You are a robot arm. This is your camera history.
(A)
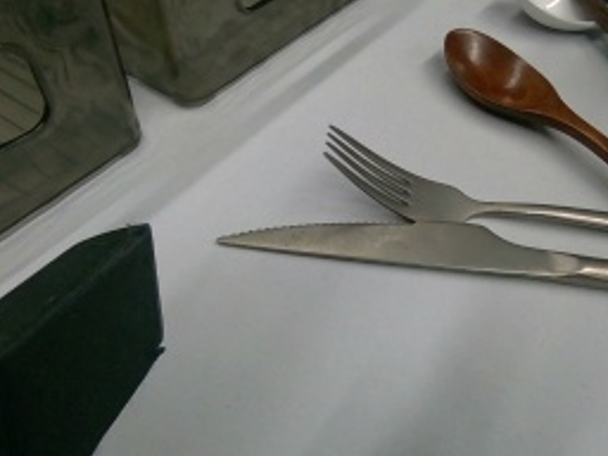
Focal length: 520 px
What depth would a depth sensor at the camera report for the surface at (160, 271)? 183 mm
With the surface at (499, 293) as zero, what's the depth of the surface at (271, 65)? 82 mm
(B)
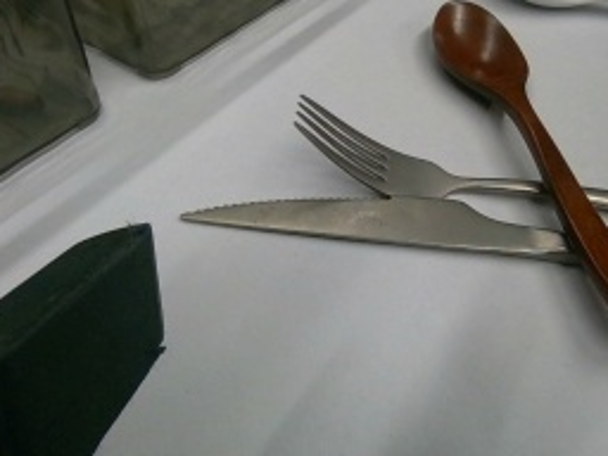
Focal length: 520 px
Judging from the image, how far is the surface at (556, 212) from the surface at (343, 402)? 95 mm
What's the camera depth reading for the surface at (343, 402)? 141 mm
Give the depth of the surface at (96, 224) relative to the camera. 178 mm
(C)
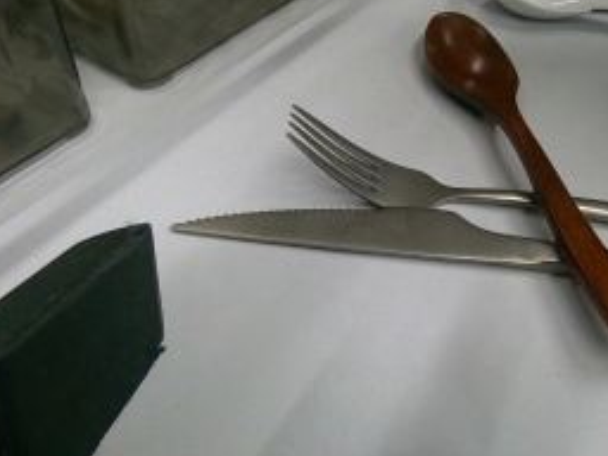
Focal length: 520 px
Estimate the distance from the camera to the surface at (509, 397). 144 mm
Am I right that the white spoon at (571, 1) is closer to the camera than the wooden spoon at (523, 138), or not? no
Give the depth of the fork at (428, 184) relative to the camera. 190 mm
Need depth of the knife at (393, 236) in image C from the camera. 174 mm
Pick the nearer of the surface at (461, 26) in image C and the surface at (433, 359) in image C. the surface at (433, 359) in image C
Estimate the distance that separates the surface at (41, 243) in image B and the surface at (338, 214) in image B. 95 mm
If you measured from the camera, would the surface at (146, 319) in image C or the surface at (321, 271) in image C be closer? the surface at (146, 319) in image C
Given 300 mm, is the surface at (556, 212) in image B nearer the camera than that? yes
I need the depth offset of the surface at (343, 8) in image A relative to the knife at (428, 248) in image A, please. 108 mm
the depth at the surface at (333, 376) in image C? 147 mm
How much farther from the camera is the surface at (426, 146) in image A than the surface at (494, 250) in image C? 50 mm
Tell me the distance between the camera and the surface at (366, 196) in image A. 203 mm
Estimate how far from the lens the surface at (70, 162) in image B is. 194 mm
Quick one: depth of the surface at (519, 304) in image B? 159 mm
